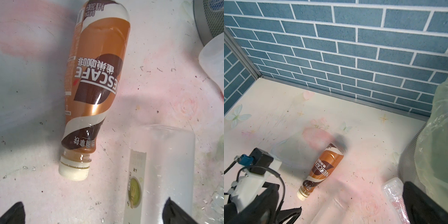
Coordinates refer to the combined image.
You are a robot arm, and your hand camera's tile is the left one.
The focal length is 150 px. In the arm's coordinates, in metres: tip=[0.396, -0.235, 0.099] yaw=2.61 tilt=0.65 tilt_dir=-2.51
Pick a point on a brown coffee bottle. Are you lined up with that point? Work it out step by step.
Brown coffee bottle: pixel (94, 82)
Where the gripper would land if it went straight down: (73, 181)
Gap right in the picture ≈ 0.013 m
Gap up in the picture ≈ 0.089 m
Picture right, in the arm's axes = (cos(yaw), sin(yaw)) = (cos(2.61), sin(2.61)) = (-0.862, 0.507)
Picture up, in the arm's axes = (-sin(yaw), cos(yaw)) = (-0.507, -0.862)
Move = gap right · picture right + gap up · picture up = 0.013 · (-0.862, 0.507) + 0.089 · (-0.507, -0.862) = (-0.056, -0.070) m
Target = tip + move = (0.396, -0.235) + (-0.056, -0.070) = (0.340, -0.305) m
Distance to move = √((-0.056)² + (-0.070)²) = 0.090 m
Lined up (within 0.02 m)? 0.090 ≥ 0.02, so no
